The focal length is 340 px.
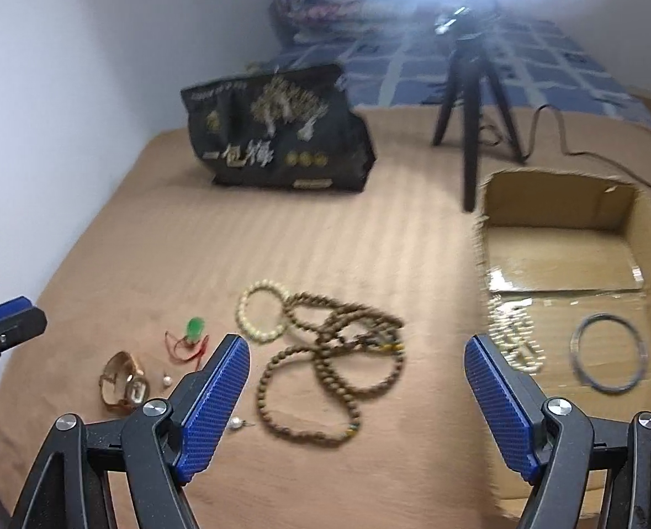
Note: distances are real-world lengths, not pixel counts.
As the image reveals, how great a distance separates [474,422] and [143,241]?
1.422ft

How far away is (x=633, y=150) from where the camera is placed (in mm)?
314

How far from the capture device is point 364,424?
0.21 metres

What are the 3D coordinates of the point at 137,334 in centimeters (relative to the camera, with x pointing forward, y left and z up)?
(31.6, 20.0, -7.5)

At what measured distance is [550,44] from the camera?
0.67 metres

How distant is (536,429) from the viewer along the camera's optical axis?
0.200 feet

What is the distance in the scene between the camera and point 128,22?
0.47 metres

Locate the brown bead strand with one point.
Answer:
(331, 367)

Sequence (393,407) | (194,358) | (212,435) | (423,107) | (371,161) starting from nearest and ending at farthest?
(212,435) < (393,407) < (194,358) < (371,161) < (423,107)

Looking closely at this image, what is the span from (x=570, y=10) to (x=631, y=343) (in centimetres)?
153.1

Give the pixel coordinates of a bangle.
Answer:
(610, 352)

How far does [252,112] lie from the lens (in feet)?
1.18

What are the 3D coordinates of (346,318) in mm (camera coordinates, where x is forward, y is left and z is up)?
(270, -16, -44)

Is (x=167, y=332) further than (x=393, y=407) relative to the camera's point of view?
Yes

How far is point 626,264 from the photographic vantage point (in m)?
0.22

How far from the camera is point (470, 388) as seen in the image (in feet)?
0.69

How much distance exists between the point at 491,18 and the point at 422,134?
71.9cm

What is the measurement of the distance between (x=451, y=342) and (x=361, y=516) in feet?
0.47

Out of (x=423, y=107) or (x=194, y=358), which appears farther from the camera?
(x=423, y=107)
